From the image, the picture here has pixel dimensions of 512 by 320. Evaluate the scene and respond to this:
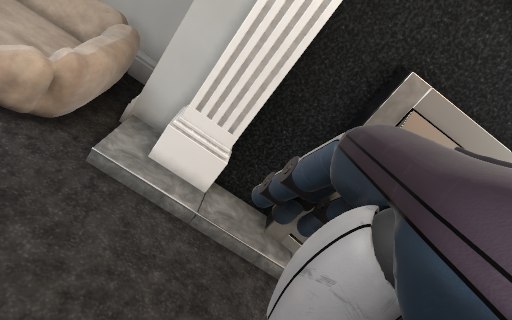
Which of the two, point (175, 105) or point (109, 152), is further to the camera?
point (175, 105)

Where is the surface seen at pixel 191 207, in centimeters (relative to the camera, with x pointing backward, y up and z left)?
(-101.5, -12.9, 17.6)

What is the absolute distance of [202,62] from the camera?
1.10m

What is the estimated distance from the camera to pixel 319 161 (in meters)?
0.13

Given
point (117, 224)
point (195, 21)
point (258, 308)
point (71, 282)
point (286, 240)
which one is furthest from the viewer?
point (286, 240)

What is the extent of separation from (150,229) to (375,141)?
905mm

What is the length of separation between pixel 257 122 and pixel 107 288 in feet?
1.90

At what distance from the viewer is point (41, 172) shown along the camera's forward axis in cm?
86.1

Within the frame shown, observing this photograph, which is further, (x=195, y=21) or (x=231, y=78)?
(x=195, y=21)

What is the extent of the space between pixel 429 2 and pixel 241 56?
1.553ft

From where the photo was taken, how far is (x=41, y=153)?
904 mm

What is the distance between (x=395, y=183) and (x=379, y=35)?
96.6 centimetres

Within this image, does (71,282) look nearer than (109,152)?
Yes

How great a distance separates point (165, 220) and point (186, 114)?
0.952 ft

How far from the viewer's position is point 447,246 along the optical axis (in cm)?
5.9

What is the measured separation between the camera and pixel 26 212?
2.498ft

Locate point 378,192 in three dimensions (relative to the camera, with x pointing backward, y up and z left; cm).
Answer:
(-8.3, -0.7, -2.7)

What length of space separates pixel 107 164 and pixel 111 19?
23.80 inches

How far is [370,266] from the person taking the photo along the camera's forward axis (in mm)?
72

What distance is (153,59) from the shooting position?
1.47 m

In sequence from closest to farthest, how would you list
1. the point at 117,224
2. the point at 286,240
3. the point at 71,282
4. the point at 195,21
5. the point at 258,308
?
the point at 71,282
the point at 117,224
the point at 258,308
the point at 195,21
the point at 286,240

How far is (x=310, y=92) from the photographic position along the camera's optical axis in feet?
3.36

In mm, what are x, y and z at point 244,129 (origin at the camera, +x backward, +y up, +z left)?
(-1017, 83, 31)
